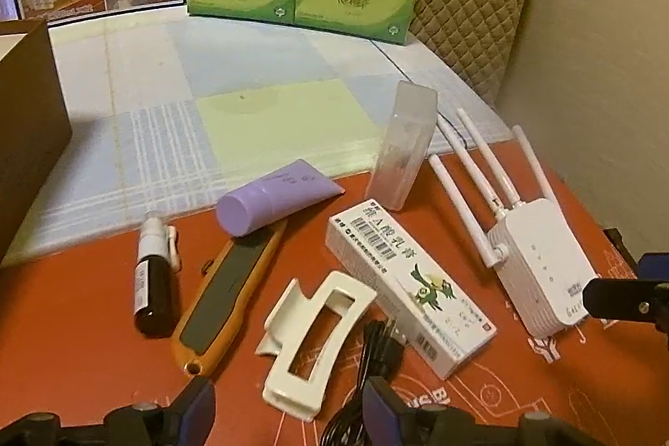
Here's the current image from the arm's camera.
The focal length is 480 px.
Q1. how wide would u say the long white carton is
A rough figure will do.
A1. roughly 0.05 meters

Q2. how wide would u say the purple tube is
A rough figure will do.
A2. roughly 0.03 meters

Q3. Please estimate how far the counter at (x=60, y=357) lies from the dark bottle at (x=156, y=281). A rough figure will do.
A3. roughly 0.08 meters

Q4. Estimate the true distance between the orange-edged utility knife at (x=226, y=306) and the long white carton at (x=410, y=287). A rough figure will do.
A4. roughly 0.11 meters

